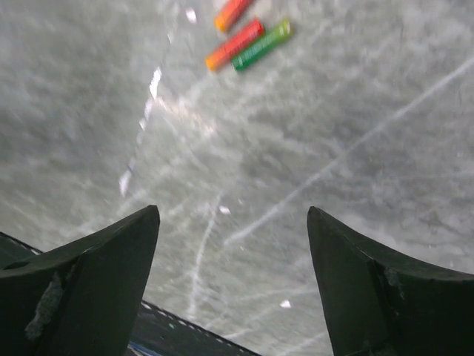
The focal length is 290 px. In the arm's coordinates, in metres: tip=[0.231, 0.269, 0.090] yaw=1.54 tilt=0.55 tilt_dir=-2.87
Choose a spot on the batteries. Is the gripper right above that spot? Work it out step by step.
Batteries: pixel (248, 41)
Spot straight below the gripper: (254, 165)
Error right in the image ≈ -0.004 m
Error up in the image ≈ 0.086 m
Image right, in the arm's axes = (cos(yaw), sin(yaw)) = (cos(1.54), sin(1.54)) = (0.031, 1.000)
Image up, in the arm's axes = (-sin(yaw), cos(yaw)) = (-1.000, 0.031)
Move = error right · image right + error up · image up = -0.004 · (0.031, 1.000) + 0.086 · (-1.000, 0.031) = (-0.086, -0.001) m
Goal = tip + move = (0.231, 0.269) + (-0.086, -0.001) = (0.145, 0.268) m
Length of the move = √((-0.086)² + (-0.001)²) = 0.086 m
Lined up (within 0.02 m)? 0.086 ≥ 0.02, so no
